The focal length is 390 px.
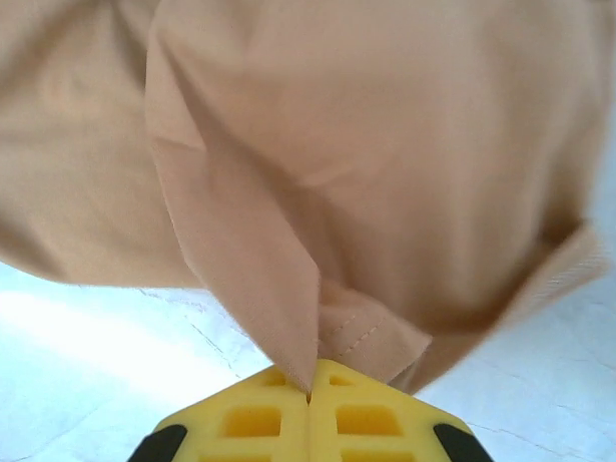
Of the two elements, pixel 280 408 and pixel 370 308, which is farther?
pixel 370 308

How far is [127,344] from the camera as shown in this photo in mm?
153

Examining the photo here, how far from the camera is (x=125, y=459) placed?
15.5 cm

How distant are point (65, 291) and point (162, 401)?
58 mm

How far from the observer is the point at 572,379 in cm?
16.5

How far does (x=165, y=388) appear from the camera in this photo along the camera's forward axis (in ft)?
0.508

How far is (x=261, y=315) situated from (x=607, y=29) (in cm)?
16.3

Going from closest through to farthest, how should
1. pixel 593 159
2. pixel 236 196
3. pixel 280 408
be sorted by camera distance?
pixel 280 408
pixel 236 196
pixel 593 159

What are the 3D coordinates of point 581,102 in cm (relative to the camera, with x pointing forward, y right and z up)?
(14.6, 10.1, 4.7)

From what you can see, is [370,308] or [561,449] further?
[561,449]

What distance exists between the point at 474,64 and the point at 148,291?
149 mm

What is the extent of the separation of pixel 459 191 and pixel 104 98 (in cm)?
13.0

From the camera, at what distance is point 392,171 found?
0.143 metres

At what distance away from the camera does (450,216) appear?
0.145m

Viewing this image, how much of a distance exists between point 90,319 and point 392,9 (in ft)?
0.526

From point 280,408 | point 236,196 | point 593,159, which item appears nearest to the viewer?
point 280,408

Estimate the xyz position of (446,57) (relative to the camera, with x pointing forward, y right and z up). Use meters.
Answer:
(0.140, 0.049, 0.062)

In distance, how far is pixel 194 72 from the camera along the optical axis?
0.439ft

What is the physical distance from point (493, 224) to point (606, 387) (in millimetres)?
90

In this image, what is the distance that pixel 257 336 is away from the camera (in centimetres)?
8.7

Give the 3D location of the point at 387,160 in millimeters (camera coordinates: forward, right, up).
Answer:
(143, 29, 25)

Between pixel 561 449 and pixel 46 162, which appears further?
pixel 561 449

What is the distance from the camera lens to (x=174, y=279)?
14.6cm
